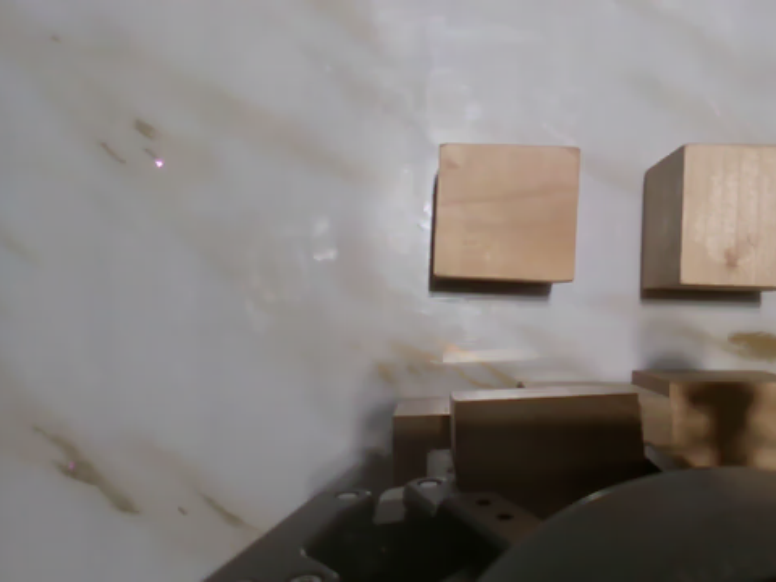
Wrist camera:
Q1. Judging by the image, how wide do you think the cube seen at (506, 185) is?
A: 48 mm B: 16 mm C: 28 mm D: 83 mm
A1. A

